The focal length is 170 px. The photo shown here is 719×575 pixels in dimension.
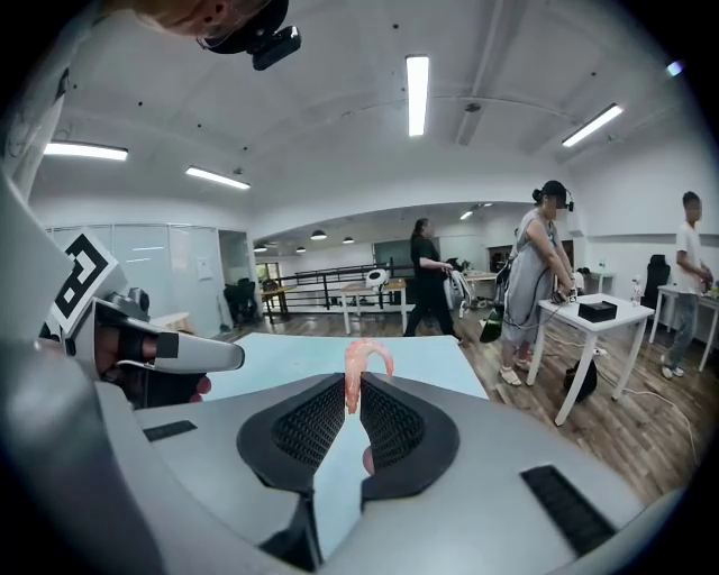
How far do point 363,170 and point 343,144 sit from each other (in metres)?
0.617

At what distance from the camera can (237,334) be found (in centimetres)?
284.3

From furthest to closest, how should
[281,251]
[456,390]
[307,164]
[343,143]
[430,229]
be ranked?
[281,251] → [307,164] → [343,143] → [430,229] → [456,390]

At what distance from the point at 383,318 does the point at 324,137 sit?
135.35 inches

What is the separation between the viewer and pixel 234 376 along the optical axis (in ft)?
1.745

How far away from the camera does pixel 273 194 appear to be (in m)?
3.401

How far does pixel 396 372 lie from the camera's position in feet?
1.737

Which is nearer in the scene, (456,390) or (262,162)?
(456,390)

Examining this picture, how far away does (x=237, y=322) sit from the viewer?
10.782 feet

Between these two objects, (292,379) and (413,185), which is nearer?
(292,379)

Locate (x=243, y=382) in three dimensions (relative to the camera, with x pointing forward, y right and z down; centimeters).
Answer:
(50.3, -42.0, 34.8)

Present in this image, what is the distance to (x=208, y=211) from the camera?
2.595 metres

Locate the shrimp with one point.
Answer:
(361,367)

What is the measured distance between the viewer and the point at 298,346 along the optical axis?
0.779 m

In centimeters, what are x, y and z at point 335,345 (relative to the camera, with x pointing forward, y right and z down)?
(76.9, -10.6, 27.3)

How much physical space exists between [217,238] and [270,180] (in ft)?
5.817

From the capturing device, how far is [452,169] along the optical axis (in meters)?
2.553

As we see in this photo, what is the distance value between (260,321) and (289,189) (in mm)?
3042
